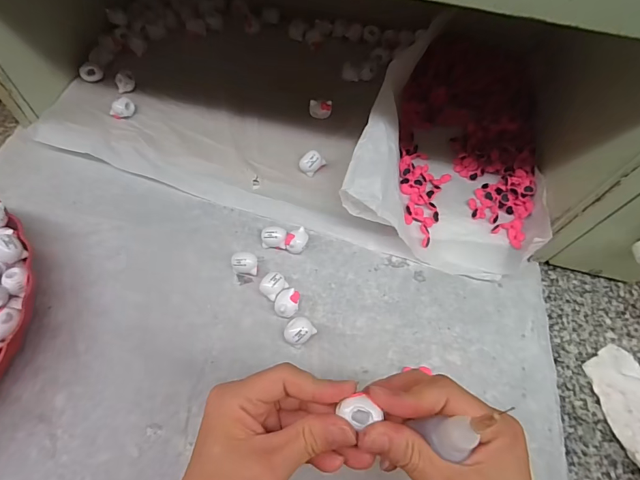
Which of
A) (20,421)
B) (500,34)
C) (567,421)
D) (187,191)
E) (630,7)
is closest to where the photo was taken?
(630,7)

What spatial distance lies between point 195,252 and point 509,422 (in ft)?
0.972

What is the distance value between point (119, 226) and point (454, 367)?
0.358 meters

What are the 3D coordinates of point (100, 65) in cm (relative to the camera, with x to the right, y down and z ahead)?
(-27.3, -21.8, 45.7)

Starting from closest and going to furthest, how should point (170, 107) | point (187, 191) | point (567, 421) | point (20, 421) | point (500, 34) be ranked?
1. point (20, 421)
2. point (567, 421)
3. point (187, 191)
4. point (170, 107)
5. point (500, 34)

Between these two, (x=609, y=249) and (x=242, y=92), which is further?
(x=242, y=92)

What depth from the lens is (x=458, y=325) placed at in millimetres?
370

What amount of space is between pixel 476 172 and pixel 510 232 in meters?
0.079

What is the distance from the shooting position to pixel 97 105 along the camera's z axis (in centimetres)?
43.1

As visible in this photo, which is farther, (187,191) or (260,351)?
(187,191)

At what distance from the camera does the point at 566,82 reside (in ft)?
1.539

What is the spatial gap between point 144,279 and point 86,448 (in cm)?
14.6

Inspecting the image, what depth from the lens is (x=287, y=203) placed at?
0.413 meters

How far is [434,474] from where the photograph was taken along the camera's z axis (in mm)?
196

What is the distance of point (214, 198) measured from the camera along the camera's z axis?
40.7 cm

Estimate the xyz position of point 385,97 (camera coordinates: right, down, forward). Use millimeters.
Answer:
(65, -143, 385)

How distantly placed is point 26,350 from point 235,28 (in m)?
0.464

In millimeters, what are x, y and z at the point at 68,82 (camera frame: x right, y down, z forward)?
(-301, -189, 437)

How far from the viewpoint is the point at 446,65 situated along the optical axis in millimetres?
498

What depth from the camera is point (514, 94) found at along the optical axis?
0.494m

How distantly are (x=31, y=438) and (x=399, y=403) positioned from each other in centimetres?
28.9

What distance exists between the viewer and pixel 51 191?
397 millimetres

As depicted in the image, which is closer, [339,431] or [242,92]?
[339,431]
